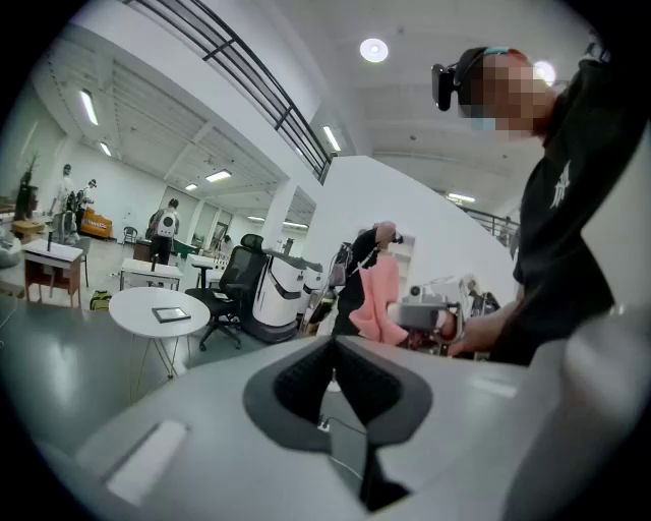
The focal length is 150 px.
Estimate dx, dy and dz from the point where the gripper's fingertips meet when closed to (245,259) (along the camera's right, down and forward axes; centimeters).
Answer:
(-103.1, -4.2, 163.2)

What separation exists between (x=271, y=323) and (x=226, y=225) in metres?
5.76

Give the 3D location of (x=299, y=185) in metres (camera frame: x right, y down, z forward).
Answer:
(-0.579, -1.435, 2.798)

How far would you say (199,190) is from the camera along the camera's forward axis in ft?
15.49

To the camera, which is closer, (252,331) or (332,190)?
(252,331)

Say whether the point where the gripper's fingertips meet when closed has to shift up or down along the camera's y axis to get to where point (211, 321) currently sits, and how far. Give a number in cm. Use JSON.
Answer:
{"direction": "down", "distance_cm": 64.3}

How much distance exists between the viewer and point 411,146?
13.876ft

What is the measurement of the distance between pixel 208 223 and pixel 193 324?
6765mm

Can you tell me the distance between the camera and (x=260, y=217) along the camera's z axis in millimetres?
5578

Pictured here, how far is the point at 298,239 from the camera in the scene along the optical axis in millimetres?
5919

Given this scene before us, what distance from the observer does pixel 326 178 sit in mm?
3411

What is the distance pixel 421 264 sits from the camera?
2.35 metres

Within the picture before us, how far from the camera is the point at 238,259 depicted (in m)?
1.74

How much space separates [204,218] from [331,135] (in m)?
5.76

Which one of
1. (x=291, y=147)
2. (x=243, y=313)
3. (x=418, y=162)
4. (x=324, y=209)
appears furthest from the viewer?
(x=418, y=162)

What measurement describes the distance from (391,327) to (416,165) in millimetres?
6884

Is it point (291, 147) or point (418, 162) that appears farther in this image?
point (418, 162)

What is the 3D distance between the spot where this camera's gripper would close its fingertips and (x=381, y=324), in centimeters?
5.7

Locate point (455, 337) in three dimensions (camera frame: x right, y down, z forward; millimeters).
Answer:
(176, 110, 165)

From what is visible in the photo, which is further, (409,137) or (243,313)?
(409,137)

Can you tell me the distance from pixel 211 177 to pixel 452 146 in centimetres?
706.6

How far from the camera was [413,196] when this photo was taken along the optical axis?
102.42 inches

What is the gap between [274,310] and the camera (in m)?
1.71

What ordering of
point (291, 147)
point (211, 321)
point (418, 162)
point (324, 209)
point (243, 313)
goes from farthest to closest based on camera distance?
1. point (418, 162)
2. point (324, 209)
3. point (291, 147)
4. point (243, 313)
5. point (211, 321)

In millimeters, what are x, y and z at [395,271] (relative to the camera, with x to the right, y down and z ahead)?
(76, 14, 170)

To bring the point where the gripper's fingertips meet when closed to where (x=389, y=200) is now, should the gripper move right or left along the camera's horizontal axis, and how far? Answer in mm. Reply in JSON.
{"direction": "right", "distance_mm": 1142}

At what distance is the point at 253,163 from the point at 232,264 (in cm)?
229.6
